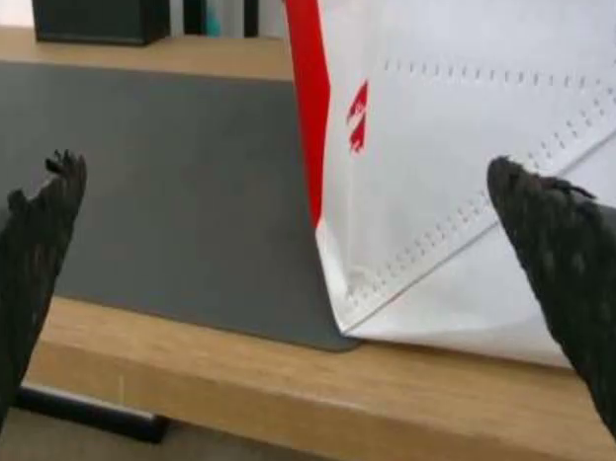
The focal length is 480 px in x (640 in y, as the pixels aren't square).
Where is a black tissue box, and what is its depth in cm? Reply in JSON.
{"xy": [114, 3], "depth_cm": 78.0}
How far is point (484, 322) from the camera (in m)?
0.229
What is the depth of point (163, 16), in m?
0.860
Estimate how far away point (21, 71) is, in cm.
66.1
